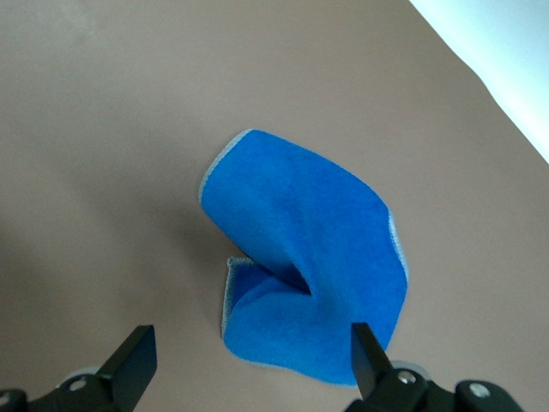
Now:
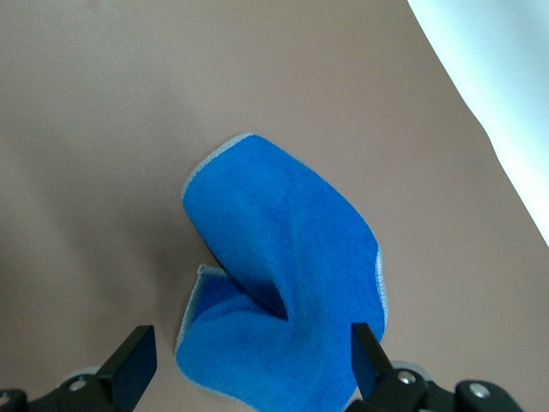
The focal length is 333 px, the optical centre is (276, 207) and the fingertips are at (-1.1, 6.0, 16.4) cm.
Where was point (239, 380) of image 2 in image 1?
[282, 352]
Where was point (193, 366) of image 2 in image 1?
[240, 346]
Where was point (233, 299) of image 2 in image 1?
[263, 282]
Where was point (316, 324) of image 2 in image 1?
[339, 293]
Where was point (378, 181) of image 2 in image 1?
[380, 148]
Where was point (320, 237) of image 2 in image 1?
[331, 213]
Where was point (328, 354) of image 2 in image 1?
[357, 315]
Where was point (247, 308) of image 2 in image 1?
[277, 289]
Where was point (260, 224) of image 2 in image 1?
[272, 215]
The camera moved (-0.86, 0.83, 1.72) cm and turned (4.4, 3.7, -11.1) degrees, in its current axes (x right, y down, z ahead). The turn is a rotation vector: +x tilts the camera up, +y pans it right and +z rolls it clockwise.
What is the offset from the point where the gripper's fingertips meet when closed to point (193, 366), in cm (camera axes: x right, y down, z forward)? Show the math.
Same point in image 1: (240, 346)
Lens distortion: small
With the camera's turn undone = (240, 346) rotated by (-4.4, -3.7, 11.1) degrees = (186, 367)
Disparity in x = 186 - 193 = -7 px, too small to triangulate
Estimated depth: about 19.9 cm
Right of the camera = (x - centre x) * depth / focal length = (193 - 276) * 19.9 / 333 = -5.0 cm
Down from the camera = (y - centre y) * depth / focal length = (366 - 207) * 19.9 / 333 = 9.5 cm
Offset = (right, down, depth) - fingertips = (-5.0, 9.5, 19.9) - (-1.1, 6.0, 16.4) = (-3.9, 3.5, 3.5) cm
Between the fingers? no
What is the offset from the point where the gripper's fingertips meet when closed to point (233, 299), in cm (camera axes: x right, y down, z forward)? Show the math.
Same point in image 1: (263, 282)
Lens distortion: small
With the camera's turn undone = (263, 282) rotated by (-4.4, -3.7, 11.1) degrees = (224, 304)
Disparity in x = 224 - 233 = -9 px, too small to triangulate
Estimated depth: about 20.5 cm
Right of the camera = (x - centre x) * depth / focal length = (233 - 276) * 20.5 / 333 = -2.6 cm
Down from the camera = (y - centre y) * depth / focal length = (299 - 207) * 20.5 / 333 = 5.7 cm
Offset = (right, down, depth) - fingertips = (-2.6, 5.7, 20.5) - (-1.1, 6.0, 16.4) = (-1.5, -0.3, 4.1) cm
Between the fingers? no
